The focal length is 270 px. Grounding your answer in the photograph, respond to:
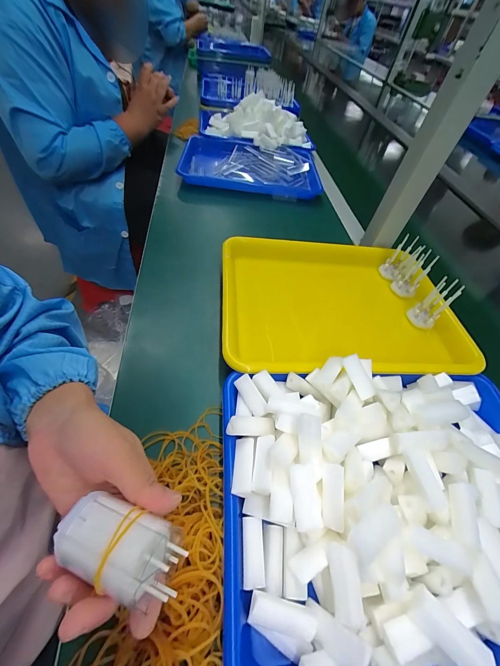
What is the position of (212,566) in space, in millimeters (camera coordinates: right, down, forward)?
(-28, 174, 204)

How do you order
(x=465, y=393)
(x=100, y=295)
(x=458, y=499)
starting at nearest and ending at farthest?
(x=458, y=499) < (x=465, y=393) < (x=100, y=295)

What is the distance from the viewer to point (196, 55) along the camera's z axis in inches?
54.66

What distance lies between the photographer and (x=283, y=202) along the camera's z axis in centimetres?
62.2

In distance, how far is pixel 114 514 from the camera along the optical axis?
0.16 meters

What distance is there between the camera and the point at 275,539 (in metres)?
0.23

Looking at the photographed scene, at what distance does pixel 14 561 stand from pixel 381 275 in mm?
579

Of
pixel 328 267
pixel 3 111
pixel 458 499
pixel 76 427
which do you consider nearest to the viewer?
pixel 76 427

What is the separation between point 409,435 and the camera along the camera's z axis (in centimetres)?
24.8

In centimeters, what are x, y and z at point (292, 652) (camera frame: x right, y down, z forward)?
(3.0, 22.5, 19.2)

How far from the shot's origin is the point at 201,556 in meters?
0.20

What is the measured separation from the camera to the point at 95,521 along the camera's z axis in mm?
155

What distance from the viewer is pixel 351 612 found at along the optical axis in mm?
189

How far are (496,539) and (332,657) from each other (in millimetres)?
157

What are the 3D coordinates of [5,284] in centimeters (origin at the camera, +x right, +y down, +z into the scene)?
(-25.5, -5.1, 28.6)

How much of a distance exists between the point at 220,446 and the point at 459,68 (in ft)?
1.69

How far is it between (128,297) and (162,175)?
64.8cm

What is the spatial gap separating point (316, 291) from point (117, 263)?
0.77 meters

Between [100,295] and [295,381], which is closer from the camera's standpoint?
[295,381]

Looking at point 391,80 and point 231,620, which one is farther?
point 391,80

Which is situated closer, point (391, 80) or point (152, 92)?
point (152, 92)

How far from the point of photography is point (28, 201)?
3.100 feet

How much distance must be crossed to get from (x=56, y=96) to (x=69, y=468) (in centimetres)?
85.8
